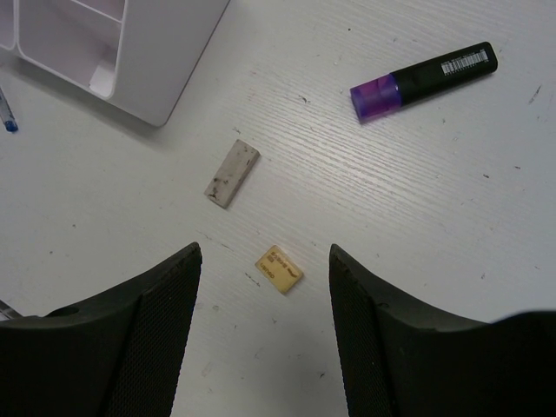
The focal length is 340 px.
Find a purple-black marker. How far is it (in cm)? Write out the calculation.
Pixel: (413, 82)
Edges: (355, 106), (493, 53)
Size in pixels = sqrt((493 - 355)^2 + (106 - 53)^2) = 148 px
Actual size ≈ 10.5 cm
Distance from the camera = focal length * actual size / size in pixels = 340 * 10.5 / 148 = 24.1 cm
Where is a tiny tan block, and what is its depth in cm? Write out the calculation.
Pixel: (274, 265)
Edges: (265, 254), (293, 284)
Size in pixels = sqrt((293 - 265)^2 + (284 - 254)^2) = 41 px
Actual size ≈ 3.2 cm
Distance from the camera = focal length * actual size / size in pixels = 340 * 3.2 / 41 = 26.5 cm
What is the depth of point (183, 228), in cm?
29.5
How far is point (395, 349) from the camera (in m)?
0.064
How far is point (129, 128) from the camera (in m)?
0.311
